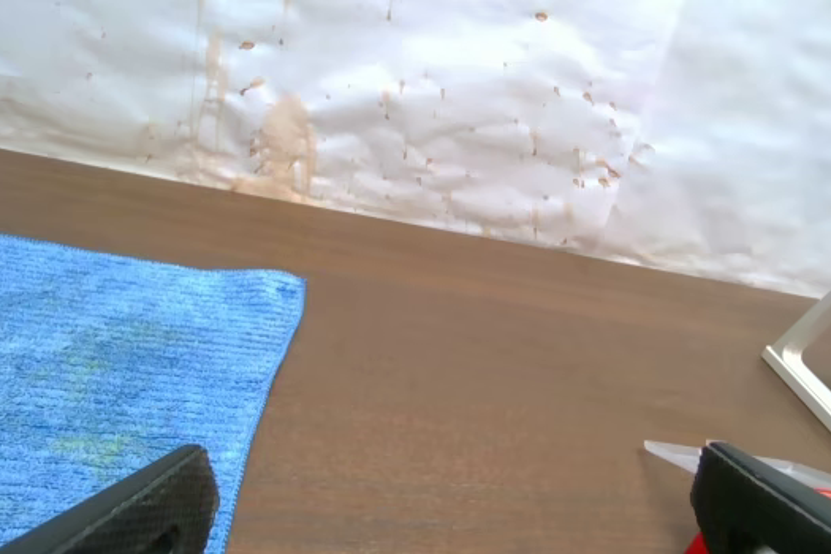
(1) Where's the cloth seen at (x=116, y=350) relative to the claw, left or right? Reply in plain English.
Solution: To grasp the cloth seen at (x=116, y=350), the jaws have to slide left.
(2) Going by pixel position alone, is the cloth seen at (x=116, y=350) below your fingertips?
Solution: No.
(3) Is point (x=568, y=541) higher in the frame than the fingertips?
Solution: No.
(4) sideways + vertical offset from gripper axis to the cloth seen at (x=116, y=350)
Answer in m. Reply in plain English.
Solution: To center the cloth seen at (x=116, y=350) on the tool axis, the gripper moves 0.224 m to the left and 0.111 m down.
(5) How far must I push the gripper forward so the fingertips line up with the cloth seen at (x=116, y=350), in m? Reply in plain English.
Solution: The fingertips would draw even with the cloth seen at (x=116, y=350) after a forward move of 0.193 m.
